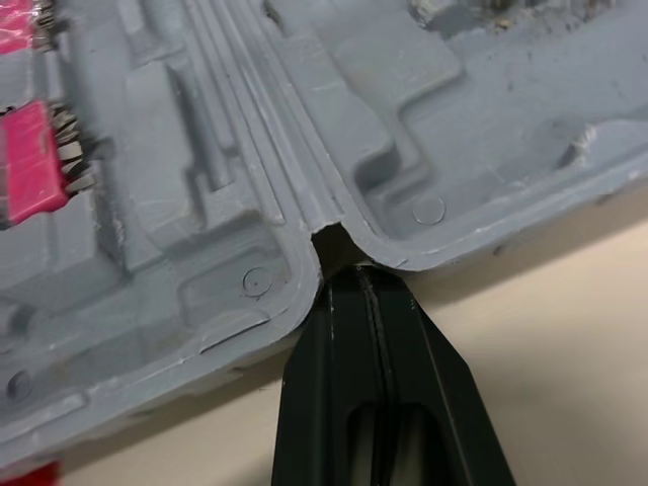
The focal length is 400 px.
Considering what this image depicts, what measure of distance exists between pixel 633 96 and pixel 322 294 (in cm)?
9.1

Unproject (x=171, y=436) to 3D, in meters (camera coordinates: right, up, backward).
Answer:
(-0.041, -0.053, -0.107)

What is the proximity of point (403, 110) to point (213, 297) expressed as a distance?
71 mm

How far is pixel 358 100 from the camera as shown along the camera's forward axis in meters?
0.100

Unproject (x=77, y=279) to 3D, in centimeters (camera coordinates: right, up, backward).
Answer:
(-6.5, -1.0, -10.5)

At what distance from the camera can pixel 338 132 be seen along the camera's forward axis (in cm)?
9.7

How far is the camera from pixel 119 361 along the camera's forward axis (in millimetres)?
100

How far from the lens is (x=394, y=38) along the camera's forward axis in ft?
0.374

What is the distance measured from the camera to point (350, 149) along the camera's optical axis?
9.4 cm

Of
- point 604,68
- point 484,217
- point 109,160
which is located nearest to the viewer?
point 484,217

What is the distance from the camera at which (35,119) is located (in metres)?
0.127

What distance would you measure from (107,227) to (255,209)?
0.045m

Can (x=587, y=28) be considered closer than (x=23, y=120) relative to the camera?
Yes

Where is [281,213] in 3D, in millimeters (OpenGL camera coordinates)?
(-9, 7, -90)

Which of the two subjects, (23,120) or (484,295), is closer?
(484,295)

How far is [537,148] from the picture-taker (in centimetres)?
9.7

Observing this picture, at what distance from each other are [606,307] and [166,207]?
0.361ft

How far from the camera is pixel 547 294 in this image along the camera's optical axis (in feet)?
0.308

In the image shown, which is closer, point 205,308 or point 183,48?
point 205,308

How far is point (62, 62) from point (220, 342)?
13.1 cm

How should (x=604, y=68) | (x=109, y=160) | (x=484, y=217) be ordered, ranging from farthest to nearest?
(x=109, y=160) → (x=604, y=68) → (x=484, y=217)

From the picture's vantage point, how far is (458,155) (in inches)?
4.00

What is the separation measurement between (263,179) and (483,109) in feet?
0.204
